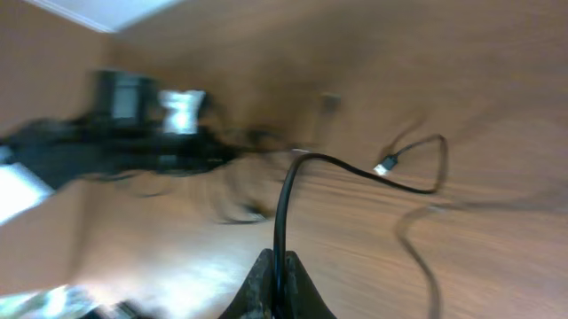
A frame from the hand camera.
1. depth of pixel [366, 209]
Approx. 36.2 cm.
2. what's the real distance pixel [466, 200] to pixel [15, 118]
Approx. 104.0 cm.
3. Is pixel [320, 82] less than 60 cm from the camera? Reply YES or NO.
YES.
